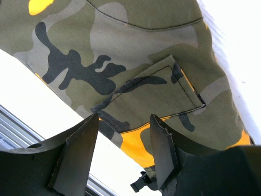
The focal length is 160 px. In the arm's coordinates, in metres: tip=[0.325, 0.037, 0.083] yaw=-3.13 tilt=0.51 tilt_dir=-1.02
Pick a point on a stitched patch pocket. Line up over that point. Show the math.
Stitched patch pocket: at (163, 98)
Going straight down, the gripper lands at: (133, 102)
Gap right in the picture ≈ 0.032 m
Gap up in the picture ≈ 0.012 m
Picture right, in the arm's axes = (cos(yaw), sin(yaw)) = (cos(-3.13), sin(-3.13)) = (-1.000, -0.012)
Picture up, in the arm's axes = (-sin(yaw), cos(yaw)) = (0.012, -1.000)
Move = gap right · picture right + gap up · picture up = 0.032 · (-1.000, -0.012) + 0.012 · (0.012, -1.000) = (-0.032, -0.012) m
New position = tip + move = (0.325, 0.037) + (-0.032, -0.012) = (0.293, 0.025) m
Distance to move = √((-0.032)² + (-0.012)²) = 0.034 m
Already lined up (within 0.02 m)? 0.034 ≥ 0.02, so no
